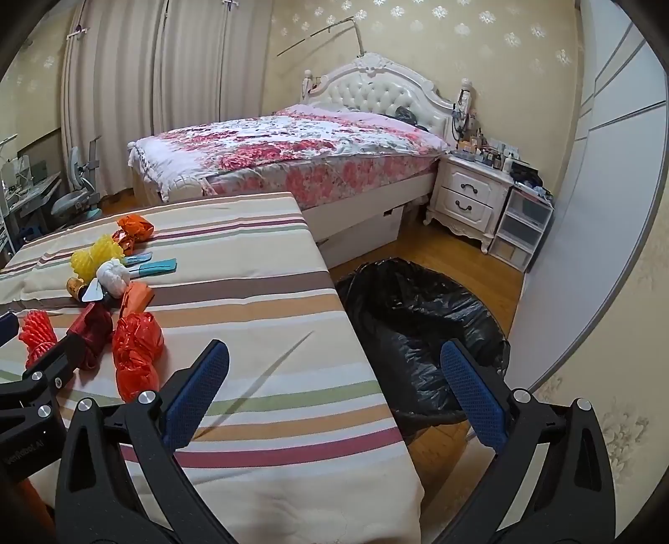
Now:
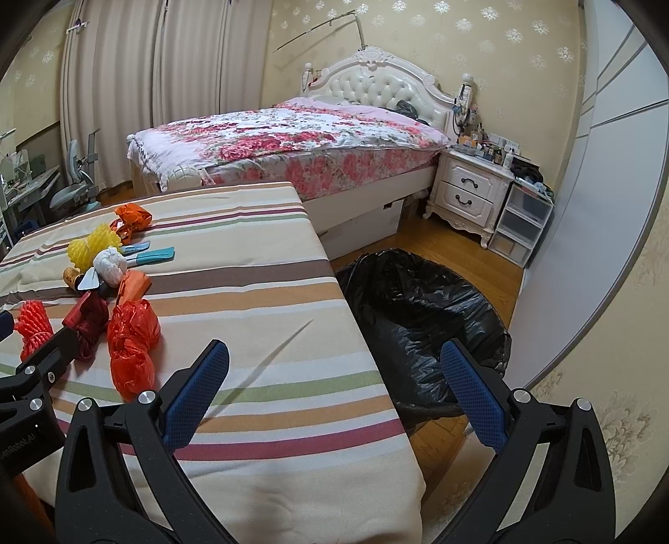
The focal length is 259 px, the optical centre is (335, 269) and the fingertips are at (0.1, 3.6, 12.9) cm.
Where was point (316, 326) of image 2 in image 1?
[316, 337]
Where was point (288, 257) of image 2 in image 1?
[289, 269]
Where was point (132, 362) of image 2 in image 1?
[138, 373]
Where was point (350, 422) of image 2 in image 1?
[350, 430]
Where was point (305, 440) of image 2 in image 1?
[307, 448]
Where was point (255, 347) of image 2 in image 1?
[257, 358]
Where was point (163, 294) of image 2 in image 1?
[166, 306]
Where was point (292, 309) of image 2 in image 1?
[294, 320]
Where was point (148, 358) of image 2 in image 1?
[153, 370]
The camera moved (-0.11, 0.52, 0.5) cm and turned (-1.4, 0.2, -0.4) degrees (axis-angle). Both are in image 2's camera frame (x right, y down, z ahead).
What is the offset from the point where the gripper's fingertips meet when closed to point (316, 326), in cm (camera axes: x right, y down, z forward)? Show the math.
Match in image 1: (316, 337)
Lens distortion: small
Corrected for the turn = (316, 337) rotated by (1.4, -0.2, 0.4) degrees = (315, 330)
Shift in y = 330 - 326 = 4 px, too small to triangulate
Estimated depth: about 20.8 cm
Right of the camera = (x - centre x) * depth / focal length = (316 - 335) * 20.8 / 259 = -1.5 cm
Down from the camera = (y - centre y) * depth / focal length = (326 - 269) * 20.8 / 259 = 4.6 cm
Offset = (right, down, depth) - fingertips = (-1.5, 4.6, 20.8) - (0.1, 3.6, 12.9) = (-1.6, 1.0, 7.9) cm
Between the fingers? no
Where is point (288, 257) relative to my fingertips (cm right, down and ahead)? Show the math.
Match in image 1: (289, 269)
Lens distortion: small
Corrected for the turn = (289, 269) rotated by (1.4, -0.2, 0.4) degrees = (288, 262)
Shift in y = 262 - 257 = 5 px, too small to triangulate
Estimated depth: about 27.6 cm
Right of the camera = (x - centre x) * depth / focal length = (288 - 335) * 27.6 / 259 = -5.0 cm
Down from the camera = (y - centre y) * depth / focal length = (257 - 269) * 27.6 / 259 = -1.3 cm
Offset = (right, down, depth) - fingertips = (-5.0, -1.3, 27.6) - (0.1, 3.6, 12.9) = (-5.1, -4.9, 14.7) cm
Between the fingers? no
